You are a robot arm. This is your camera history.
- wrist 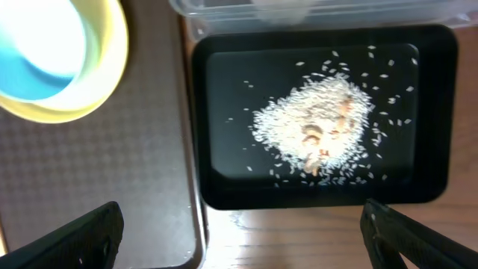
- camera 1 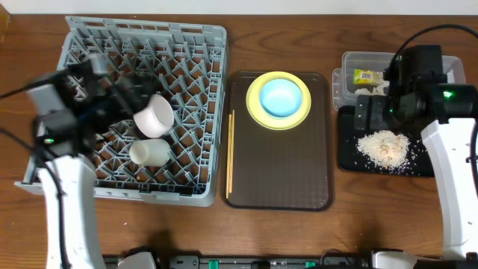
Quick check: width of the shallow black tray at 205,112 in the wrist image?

about 19.9 cm

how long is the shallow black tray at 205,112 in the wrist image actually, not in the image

about 28.3 cm

